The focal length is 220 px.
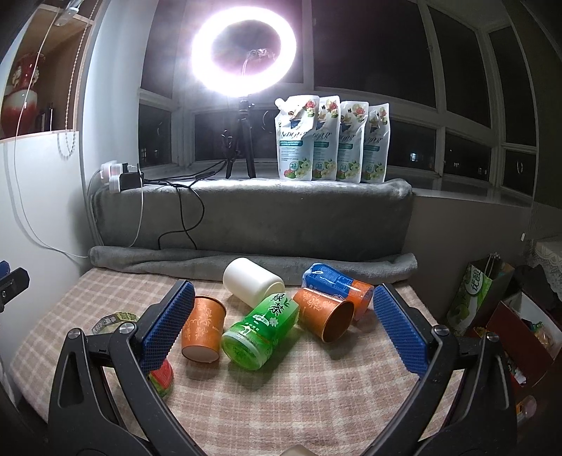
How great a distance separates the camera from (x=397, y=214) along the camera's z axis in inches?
17.01

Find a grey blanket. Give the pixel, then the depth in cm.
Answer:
(253, 218), 44.5 cm

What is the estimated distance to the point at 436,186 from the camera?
112.7 centimetres

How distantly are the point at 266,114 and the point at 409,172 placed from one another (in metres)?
0.913

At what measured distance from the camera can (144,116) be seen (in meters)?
0.774

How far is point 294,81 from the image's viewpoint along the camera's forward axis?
1004mm

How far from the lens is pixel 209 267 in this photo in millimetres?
437

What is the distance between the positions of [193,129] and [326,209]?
1047 mm

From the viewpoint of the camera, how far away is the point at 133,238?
0.471 m

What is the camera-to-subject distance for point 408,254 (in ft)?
1.414

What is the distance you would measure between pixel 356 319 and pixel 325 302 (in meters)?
0.082

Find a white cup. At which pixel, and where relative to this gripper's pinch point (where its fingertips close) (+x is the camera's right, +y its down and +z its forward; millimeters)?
(253, 286), offset (-47, 67, 207)

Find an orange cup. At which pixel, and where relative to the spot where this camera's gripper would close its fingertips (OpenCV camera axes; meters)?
(202,328), offset (-0.106, 0.104, 0.119)

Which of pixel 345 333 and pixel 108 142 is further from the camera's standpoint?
pixel 108 142

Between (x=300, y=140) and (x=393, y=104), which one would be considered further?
(x=393, y=104)

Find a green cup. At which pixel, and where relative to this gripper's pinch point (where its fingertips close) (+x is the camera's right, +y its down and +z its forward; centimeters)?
(262, 332), offset (-2.5, 10.0, 11.6)

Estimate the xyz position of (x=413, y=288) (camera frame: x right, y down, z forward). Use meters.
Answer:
(0.365, 0.184, 0.498)

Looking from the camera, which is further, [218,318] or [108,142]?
[108,142]

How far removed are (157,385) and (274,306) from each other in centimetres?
20.1

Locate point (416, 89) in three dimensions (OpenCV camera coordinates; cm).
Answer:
(84.6, -83.9, 97.6)

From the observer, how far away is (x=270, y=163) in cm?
116.5

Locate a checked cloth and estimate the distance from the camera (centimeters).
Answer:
(281, 396), 20.0 centimeters

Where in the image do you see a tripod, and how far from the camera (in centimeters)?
[244,135], 48.9 centimeters
